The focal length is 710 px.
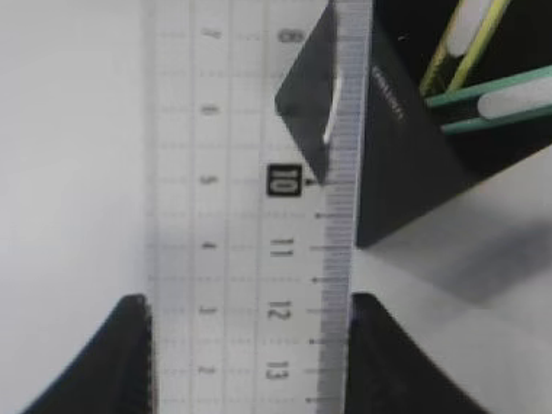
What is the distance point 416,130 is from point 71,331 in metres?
0.14

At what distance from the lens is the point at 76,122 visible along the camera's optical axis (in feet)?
0.92

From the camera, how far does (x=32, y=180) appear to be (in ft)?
0.89

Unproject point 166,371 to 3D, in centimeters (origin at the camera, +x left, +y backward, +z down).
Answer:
(1.6, -10.8, 2.4)

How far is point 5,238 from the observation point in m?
0.26

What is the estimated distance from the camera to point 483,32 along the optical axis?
241 mm

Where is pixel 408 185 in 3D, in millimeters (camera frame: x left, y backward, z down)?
(-42, -227, -7)

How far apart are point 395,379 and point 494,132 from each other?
0.16 m

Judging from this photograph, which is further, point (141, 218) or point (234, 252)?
point (141, 218)

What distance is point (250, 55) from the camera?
3.73 inches

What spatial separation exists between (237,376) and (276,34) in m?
0.05

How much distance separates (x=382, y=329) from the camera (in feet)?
0.34

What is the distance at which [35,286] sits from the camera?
26.2 centimetres

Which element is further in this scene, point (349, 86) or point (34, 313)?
point (34, 313)

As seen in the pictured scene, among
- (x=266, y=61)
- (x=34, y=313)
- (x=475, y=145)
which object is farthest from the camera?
(x=34, y=313)

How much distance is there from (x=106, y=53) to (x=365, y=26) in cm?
21.6

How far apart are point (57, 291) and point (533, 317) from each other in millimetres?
188

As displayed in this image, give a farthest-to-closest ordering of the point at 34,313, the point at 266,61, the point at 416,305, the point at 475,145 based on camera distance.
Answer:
the point at 416,305, the point at 34,313, the point at 475,145, the point at 266,61

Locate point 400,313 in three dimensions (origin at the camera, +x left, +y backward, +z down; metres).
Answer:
(-0.049, -0.287, 0.042)

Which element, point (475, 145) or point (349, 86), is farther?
point (475, 145)

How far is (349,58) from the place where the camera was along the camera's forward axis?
3.78 inches

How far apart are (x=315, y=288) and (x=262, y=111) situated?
0.03 metres

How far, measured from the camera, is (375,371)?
0.307 feet
